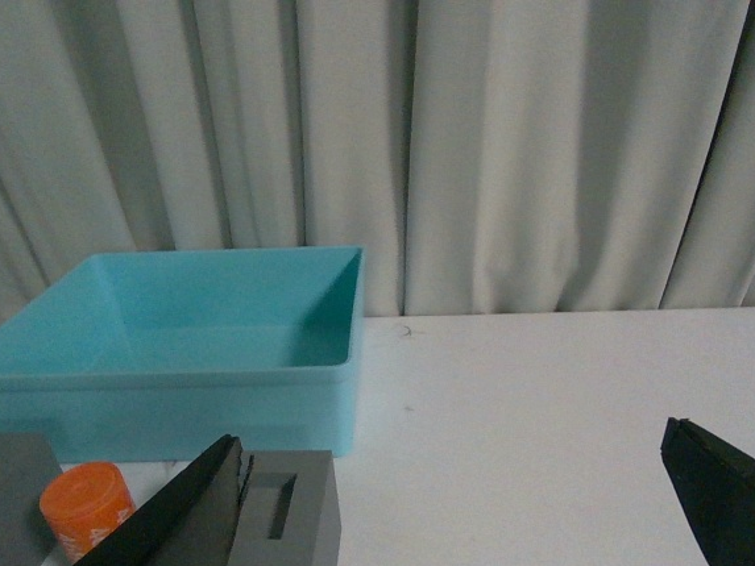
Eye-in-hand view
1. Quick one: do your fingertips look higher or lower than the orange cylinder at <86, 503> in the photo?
higher
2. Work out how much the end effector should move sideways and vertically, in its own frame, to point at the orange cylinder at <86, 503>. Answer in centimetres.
19.2 centimetres left and 18.3 centimetres down
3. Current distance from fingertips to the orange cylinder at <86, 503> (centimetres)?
30.0 centimetres
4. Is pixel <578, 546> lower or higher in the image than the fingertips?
lower
